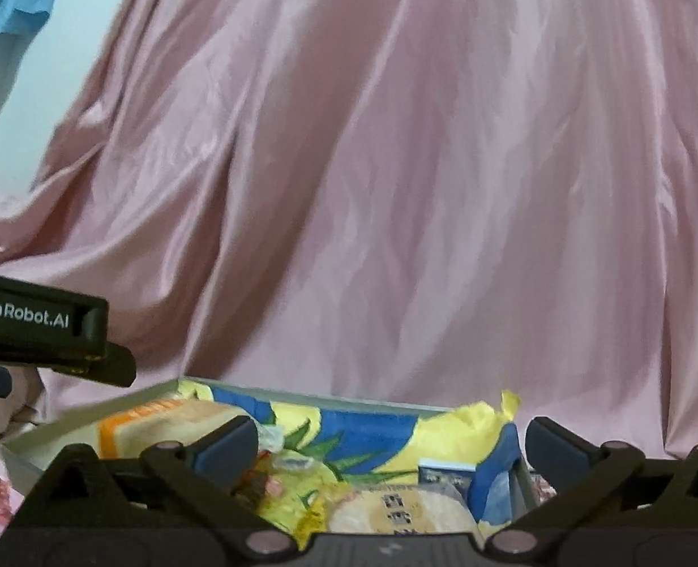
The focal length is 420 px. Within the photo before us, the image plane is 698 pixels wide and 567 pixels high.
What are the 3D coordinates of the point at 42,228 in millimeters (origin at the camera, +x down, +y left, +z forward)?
(-88, 438, 476)

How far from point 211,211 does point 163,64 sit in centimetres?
25.8

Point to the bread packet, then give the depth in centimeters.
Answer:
[159, 424], 19.2 centimeters

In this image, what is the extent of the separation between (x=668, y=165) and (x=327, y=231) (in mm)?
482

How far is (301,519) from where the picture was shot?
22.7 cm

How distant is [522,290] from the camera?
43.7cm

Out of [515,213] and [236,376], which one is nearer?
[515,213]

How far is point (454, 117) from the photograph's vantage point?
445mm

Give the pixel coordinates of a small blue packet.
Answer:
(443, 478)

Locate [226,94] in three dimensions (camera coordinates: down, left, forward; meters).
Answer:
(-0.252, 0.166, 0.501)

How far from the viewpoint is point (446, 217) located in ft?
1.467

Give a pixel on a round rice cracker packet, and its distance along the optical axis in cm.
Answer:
[403, 511], 18.7 cm

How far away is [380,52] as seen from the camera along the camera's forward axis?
54.0 centimetres

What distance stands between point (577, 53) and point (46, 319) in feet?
1.740

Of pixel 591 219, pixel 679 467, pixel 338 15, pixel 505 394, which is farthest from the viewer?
pixel 338 15

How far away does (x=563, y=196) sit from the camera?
1.358 feet

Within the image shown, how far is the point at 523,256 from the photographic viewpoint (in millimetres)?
429

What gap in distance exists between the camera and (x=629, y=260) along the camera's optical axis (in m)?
0.426

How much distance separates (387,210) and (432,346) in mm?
172

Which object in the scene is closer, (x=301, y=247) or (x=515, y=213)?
(x=515, y=213)
